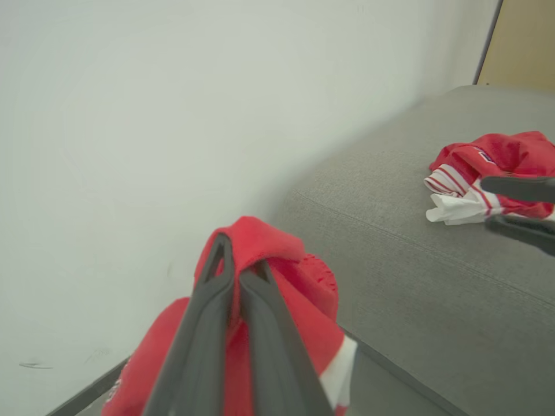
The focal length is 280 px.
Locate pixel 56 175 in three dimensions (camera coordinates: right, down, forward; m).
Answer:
(-0.276, -0.041, 0.316)

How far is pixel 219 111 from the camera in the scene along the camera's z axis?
1.511ft

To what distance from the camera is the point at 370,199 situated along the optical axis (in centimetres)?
45.8

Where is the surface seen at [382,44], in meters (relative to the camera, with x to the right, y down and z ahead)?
(0.268, -0.420, 0.736)

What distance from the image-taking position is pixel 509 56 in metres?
1.191

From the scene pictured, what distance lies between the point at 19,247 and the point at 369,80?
0.825m

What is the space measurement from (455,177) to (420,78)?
2.541 feet

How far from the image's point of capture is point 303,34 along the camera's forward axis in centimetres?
52.4

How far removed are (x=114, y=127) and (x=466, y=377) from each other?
22.53 inches

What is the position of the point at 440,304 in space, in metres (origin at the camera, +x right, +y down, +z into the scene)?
(0.208, 0.124, 0.385)

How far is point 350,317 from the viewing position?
0.498 metres

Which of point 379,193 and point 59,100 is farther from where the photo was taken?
point 379,193

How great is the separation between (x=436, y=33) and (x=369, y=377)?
1050mm

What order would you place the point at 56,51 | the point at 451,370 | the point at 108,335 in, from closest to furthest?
the point at 56,51 < the point at 451,370 < the point at 108,335

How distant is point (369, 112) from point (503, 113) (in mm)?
315

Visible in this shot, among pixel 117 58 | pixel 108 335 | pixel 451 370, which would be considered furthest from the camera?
pixel 108 335

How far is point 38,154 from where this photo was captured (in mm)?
292

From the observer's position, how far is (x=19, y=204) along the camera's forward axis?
0.976ft

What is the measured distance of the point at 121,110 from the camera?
0.344 meters

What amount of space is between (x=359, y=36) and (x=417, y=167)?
14.27 inches

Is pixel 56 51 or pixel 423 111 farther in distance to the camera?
pixel 423 111

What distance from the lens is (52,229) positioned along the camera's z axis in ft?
1.107
